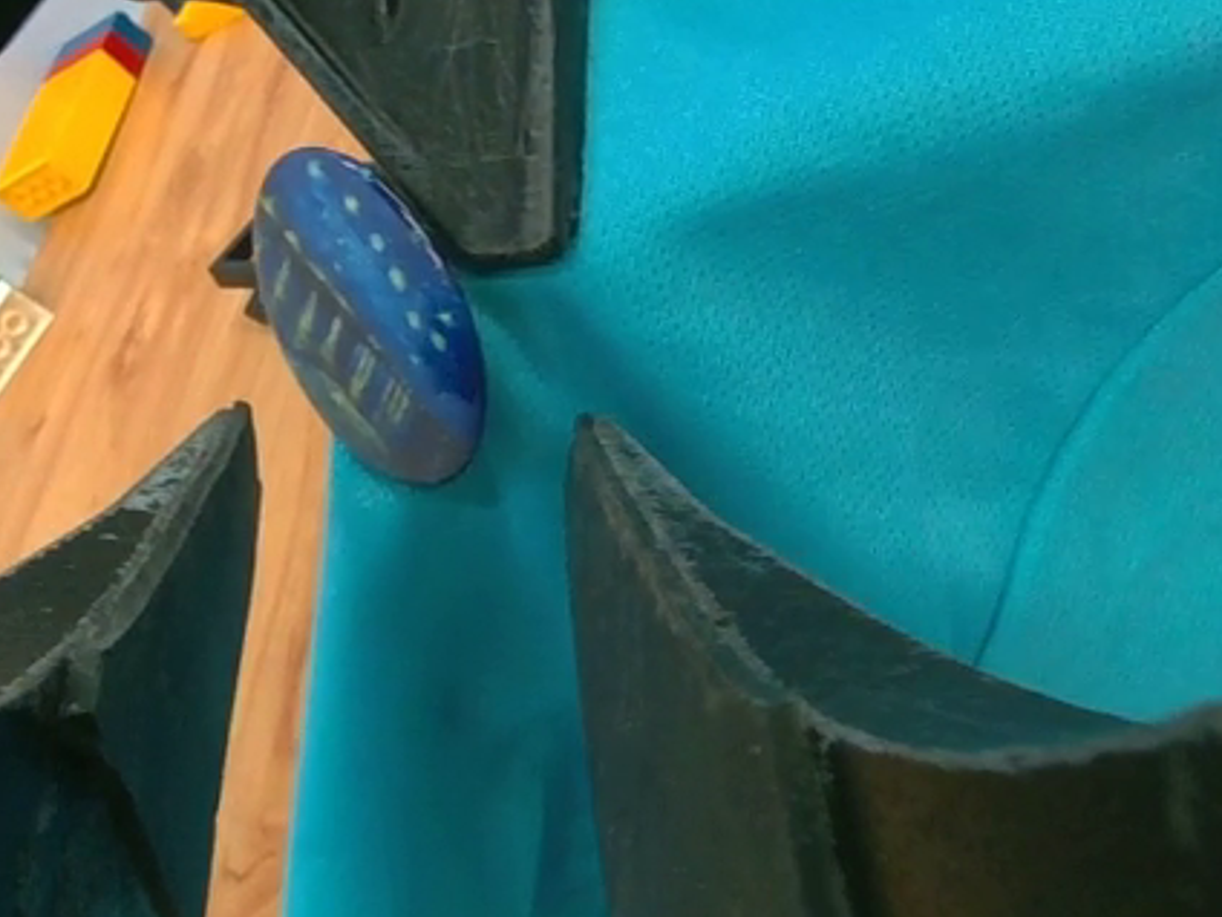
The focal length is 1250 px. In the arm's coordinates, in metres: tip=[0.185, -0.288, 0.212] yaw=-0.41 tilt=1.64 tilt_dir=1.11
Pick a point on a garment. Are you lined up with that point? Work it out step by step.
Garment: pixel (1087, 281)
Where the gripper would land if lowered vertically: (414, 437)
Error right in the image ≈ 0.070 m
Error up in the image ≈ 0.020 m
Image right, in the arm's axes = (cos(yaw), sin(yaw)) = (cos(-0.41), sin(-0.41)) = (0.917, -0.399)
Image up, in the arm's axes = (-sin(yaw), cos(yaw)) = (0.399, 0.917)
Move = error right × image right + error up × image up = 0.070 × (0.917, -0.399) + 0.020 × (0.399, 0.917) = (0.072, -0.010) m
Goal = tip + move = (0.185, -0.288) + (0.072, -0.010) = (0.257, -0.298) m
Distance to move = √(0.072² + (-0.010)²) = 0.073 m
Lined up (within 0.02 m)? 0.073 ≥ 0.02, so no
